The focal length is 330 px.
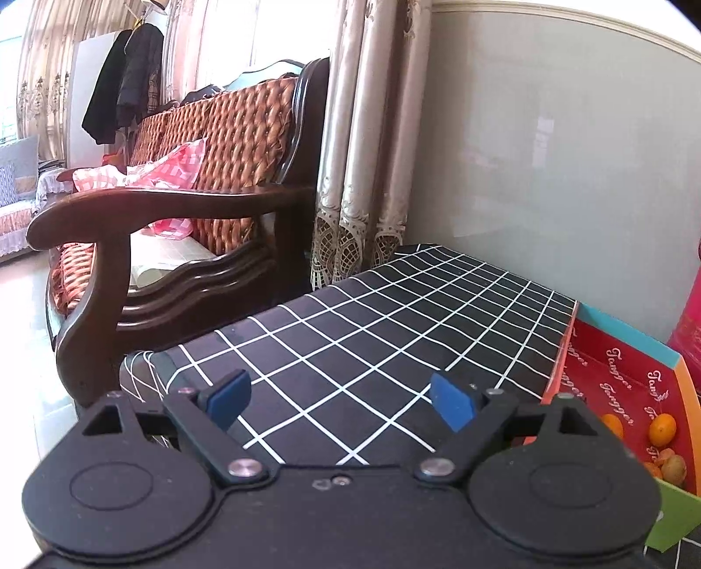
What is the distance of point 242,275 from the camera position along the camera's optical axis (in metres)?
0.658

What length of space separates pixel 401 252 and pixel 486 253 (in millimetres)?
168

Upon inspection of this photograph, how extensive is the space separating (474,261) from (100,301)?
2.132ft

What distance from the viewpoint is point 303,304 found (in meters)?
0.345

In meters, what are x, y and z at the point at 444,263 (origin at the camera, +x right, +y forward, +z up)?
(0.165, 0.517, 0.054)

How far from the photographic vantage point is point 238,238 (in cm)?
71.7

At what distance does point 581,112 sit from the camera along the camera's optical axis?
377 mm

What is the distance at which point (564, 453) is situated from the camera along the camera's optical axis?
0.056 metres

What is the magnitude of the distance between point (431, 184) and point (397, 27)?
331 mm

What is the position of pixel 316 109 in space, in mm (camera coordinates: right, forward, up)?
(-58, 618, 404)

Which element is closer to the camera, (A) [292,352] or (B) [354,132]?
(A) [292,352]

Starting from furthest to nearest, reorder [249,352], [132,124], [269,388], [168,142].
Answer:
1. [132,124]
2. [168,142]
3. [249,352]
4. [269,388]

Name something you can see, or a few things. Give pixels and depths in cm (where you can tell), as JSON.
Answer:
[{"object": "red box", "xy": [622, 377]}, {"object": "dark wooden armchair", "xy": [175, 245], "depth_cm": 72.1}]

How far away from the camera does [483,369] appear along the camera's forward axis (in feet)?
0.895

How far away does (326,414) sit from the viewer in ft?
0.700

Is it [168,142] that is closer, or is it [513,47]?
[513,47]

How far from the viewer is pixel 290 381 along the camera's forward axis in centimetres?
23.9

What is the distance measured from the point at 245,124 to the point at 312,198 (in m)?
0.306
